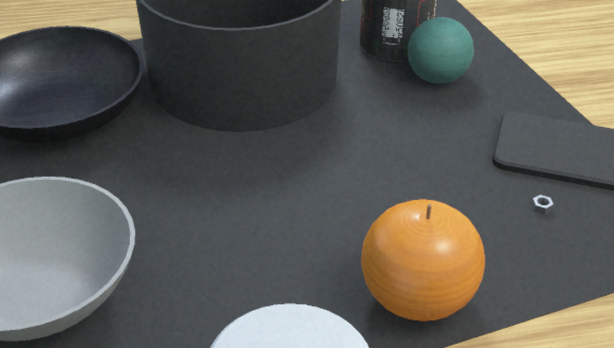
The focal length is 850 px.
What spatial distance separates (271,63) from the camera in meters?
0.654

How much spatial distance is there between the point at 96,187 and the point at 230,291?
11.4 cm

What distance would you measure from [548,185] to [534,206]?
0.034 metres

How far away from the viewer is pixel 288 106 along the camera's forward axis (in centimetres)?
68.9

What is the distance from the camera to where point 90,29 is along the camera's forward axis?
2.429ft

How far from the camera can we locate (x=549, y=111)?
71.6cm

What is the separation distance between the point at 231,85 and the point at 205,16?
0.159m

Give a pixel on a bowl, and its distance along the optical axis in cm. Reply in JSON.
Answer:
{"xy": [49, 83], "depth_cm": 73.8}

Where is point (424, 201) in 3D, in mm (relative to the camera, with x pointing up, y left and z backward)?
(-17, -72, -525)

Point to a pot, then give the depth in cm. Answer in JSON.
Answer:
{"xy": [241, 60], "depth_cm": 64.7}

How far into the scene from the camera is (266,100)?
676 millimetres

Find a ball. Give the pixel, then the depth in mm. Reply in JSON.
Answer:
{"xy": [441, 50], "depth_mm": 708}

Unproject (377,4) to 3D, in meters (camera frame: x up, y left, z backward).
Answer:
(0.147, -0.061, -0.740)

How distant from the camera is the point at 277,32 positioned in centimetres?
63.9

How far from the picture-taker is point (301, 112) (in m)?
0.701

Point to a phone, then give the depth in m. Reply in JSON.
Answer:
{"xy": [597, 156], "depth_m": 0.655}

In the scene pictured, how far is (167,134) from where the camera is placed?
0.688 metres
